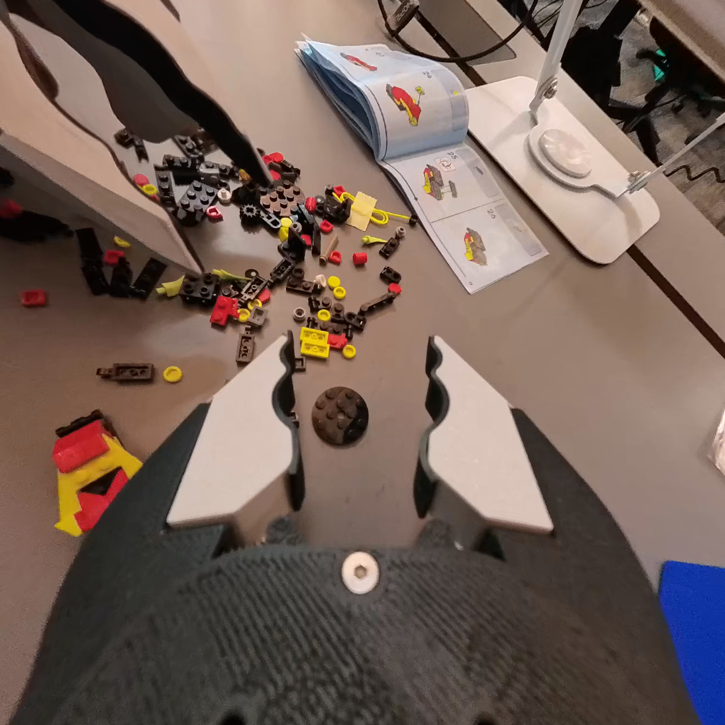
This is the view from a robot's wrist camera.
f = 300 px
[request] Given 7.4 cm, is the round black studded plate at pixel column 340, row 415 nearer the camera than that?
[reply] No.
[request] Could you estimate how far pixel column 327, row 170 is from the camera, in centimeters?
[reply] 23.2
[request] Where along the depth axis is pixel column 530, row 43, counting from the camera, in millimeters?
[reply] 397
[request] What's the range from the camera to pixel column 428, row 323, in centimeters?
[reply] 21.0
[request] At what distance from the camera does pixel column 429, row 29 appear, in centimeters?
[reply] 35.2
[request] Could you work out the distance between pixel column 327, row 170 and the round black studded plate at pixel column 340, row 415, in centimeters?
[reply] 18.7
